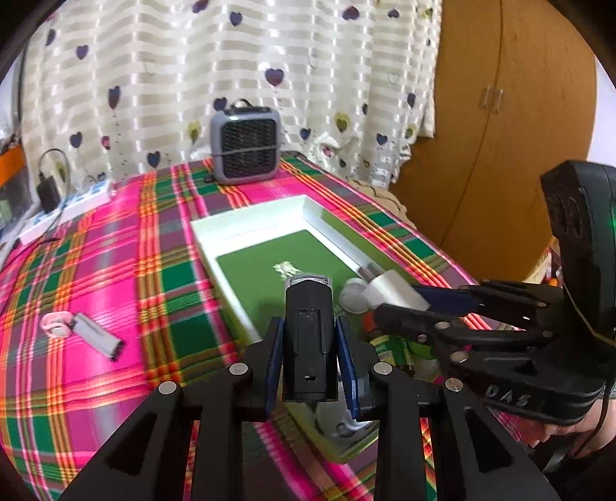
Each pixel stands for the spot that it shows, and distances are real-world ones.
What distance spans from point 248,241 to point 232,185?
0.169 meters

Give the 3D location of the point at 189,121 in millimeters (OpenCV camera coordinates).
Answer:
(-326, -389, 517)

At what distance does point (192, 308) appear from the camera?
7.58 inches

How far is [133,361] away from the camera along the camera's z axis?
0.143 m

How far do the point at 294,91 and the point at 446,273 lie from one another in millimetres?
677

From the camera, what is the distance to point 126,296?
187 mm

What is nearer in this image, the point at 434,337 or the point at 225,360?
the point at 434,337

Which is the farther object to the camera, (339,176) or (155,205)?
(339,176)

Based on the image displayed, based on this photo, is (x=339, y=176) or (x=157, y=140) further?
(x=339, y=176)

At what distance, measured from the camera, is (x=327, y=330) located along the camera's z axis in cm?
10.9

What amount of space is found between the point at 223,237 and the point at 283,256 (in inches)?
2.85

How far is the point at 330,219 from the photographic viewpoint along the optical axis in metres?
0.268

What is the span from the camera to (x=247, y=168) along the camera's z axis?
0.362 meters

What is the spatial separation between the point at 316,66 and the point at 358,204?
1.806 ft

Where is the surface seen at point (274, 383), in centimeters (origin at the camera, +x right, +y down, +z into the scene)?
(-1.2, 4.5, 7.9)

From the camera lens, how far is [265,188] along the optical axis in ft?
1.242

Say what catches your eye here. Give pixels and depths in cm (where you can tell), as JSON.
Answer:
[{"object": "lighter", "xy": [98, 335]}, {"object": "white tray", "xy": [320, 216], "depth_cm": 28.3}, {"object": "black stamp-like block", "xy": [308, 339], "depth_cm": 10.5}, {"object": "plaid cloth", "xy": [116, 247], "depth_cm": 23.6}]

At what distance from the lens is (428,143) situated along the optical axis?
31.59 inches
